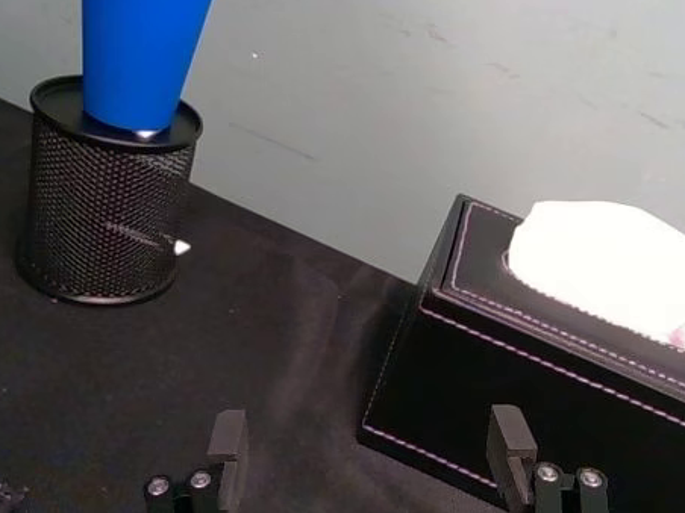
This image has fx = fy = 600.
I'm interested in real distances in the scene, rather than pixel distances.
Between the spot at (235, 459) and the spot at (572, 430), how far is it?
About 17.2 cm
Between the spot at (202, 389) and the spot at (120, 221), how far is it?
About 9.1 cm
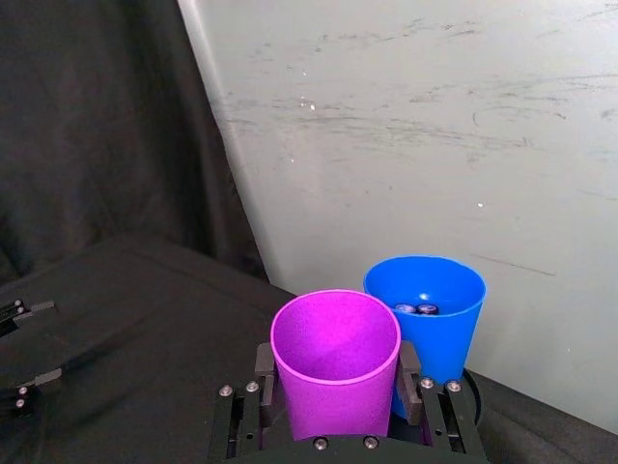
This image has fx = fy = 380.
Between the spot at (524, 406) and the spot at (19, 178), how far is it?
About 81.0 cm
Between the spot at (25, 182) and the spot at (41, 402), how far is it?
About 43.4 cm
